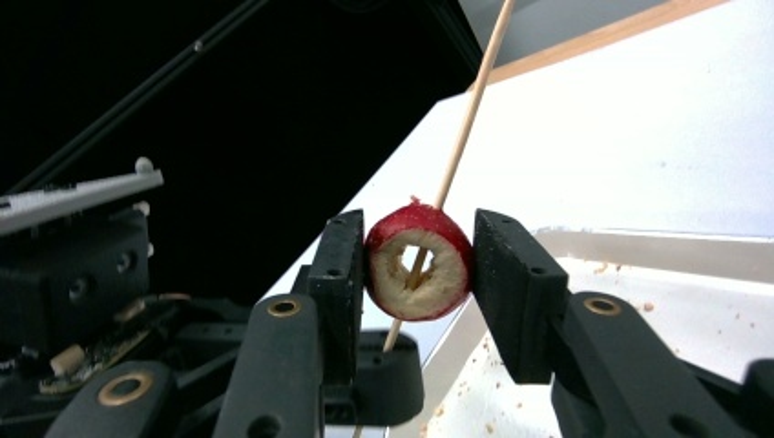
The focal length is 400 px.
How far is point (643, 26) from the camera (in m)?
0.397
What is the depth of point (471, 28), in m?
1.926
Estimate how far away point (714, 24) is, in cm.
28.4
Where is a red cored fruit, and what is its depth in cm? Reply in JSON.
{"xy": [417, 225], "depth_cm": 8.5}
